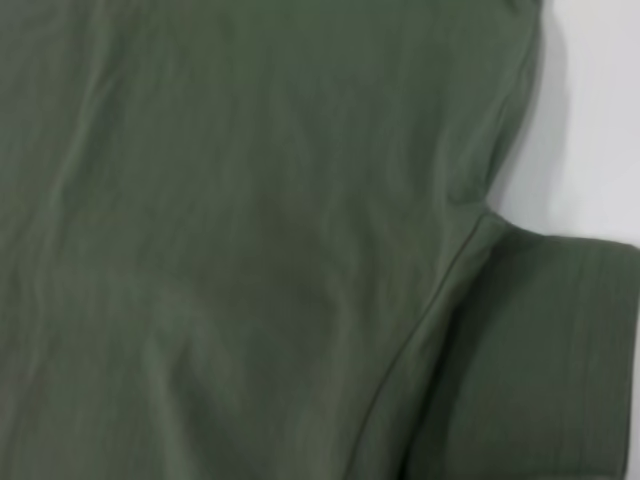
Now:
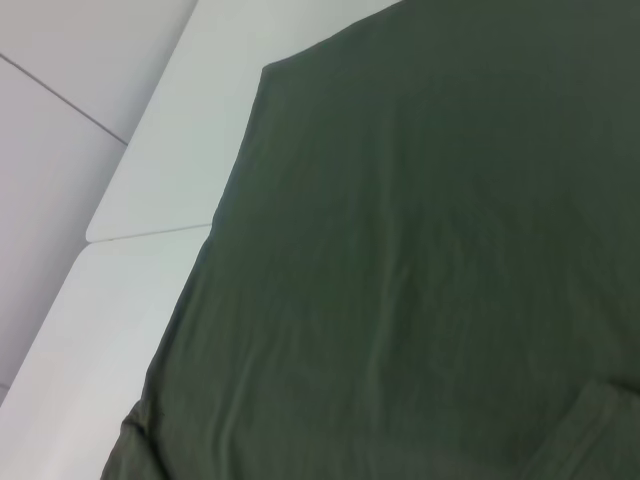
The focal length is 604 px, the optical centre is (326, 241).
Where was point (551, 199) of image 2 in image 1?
[266, 16]
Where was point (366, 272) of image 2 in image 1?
[62, 95]
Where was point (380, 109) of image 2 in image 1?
out of view
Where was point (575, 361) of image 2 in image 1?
[263, 174]
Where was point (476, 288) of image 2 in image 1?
[178, 108]
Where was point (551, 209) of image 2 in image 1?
[264, 26]
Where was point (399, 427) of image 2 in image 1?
[73, 256]
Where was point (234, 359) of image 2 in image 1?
out of view
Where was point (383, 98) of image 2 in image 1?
out of view
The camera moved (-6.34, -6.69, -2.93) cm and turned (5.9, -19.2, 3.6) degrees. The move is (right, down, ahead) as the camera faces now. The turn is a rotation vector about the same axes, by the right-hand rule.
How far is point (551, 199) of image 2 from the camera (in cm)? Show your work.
Same point in image 1: (266, 16)
Lens distortion: small
With the camera's turn undone = (266, 16) rotated by (-5.9, 19.2, -3.6) degrees = (458, 79)
Shift in y = 79 - 199 = -120 px
Pixels from centre = 79 - 241 = -162 px
Depth = (focal length * move down - pixels from centre * move ahead) / shift = (604 * (-6.69) - (-162) * (-2.93)) / (-120) = (-4040.76 - 474.66) / (-120) = -4515.42 / (-120) = 37.6 cm
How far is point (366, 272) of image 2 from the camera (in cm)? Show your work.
Same point in image 1: (62, 95)
Lens distortion: small
With the camera's turn undone = (62, 95) rotated by (-5.9, 19.2, -3.6) degrees = (276, 178)
Shift in y = 178 - 272 = -94 px
Pixels from centre = 178 - 241 = -63 px
Depth = (focal length * move down - pixels from centre * move ahead) / shift = (604 * (-6.69) - (-63) * (-2.93)) / (-94) = (-4040.76 - 184.59) / (-94) = -4225.35 / (-94) = 45.0 cm
